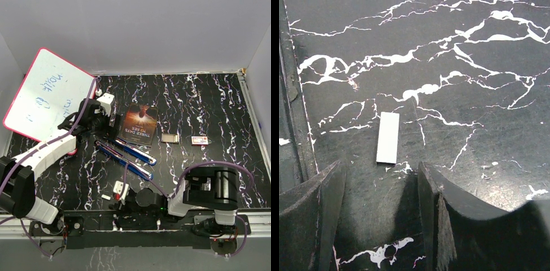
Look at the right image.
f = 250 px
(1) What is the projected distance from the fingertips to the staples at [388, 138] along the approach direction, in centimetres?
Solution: Roughly 1.8 cm
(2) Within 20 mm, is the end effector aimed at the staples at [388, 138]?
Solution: Yes
